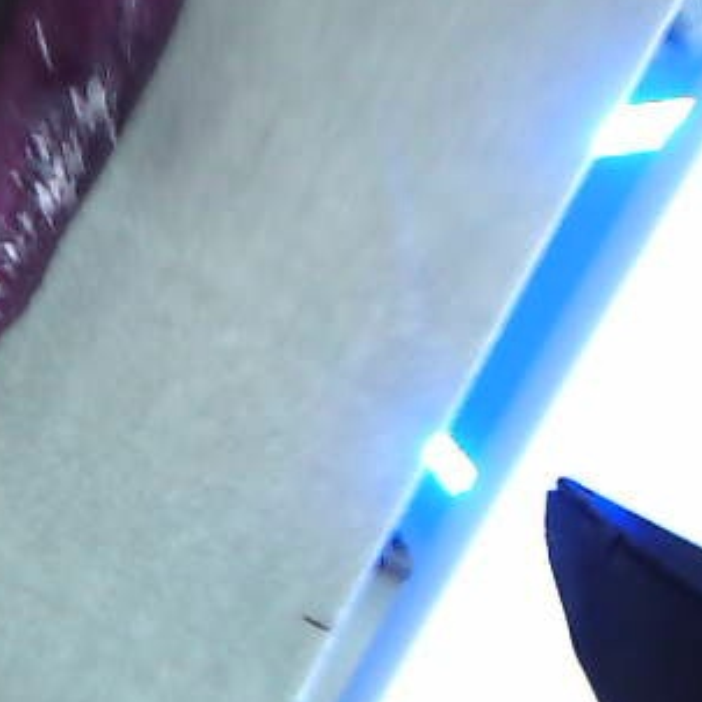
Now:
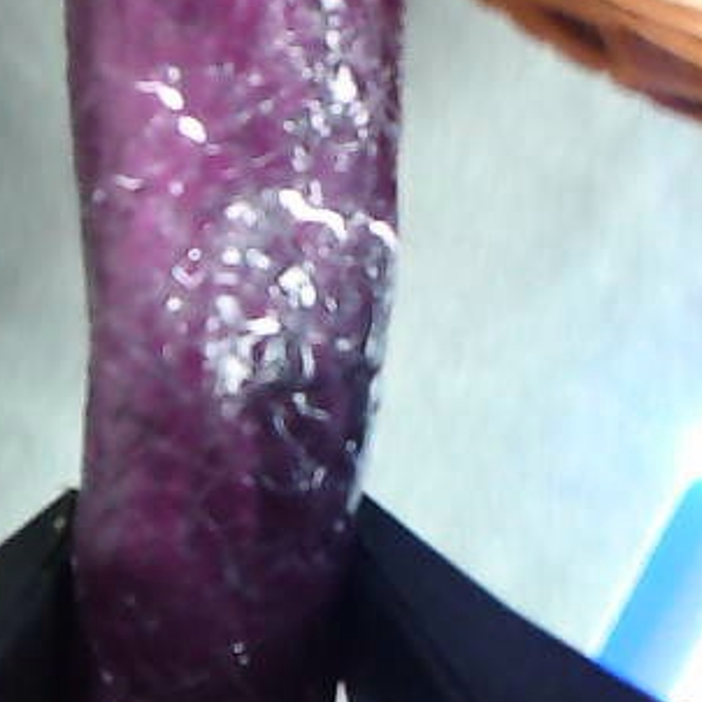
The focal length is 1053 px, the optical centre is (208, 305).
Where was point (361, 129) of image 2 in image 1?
moved
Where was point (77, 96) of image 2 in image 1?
moved
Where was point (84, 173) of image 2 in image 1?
moved
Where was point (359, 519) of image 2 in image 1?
on the gripper
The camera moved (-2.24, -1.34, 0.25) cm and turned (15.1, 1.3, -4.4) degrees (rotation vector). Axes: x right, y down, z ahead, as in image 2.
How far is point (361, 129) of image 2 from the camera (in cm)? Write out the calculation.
Match in image 1: it moved, so can't triangulate
Estimated depth: about 9.1 cm
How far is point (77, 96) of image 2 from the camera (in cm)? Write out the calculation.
Match in image 1: it moved, so can't triangulate
Estimated depth: about 9.4 cm
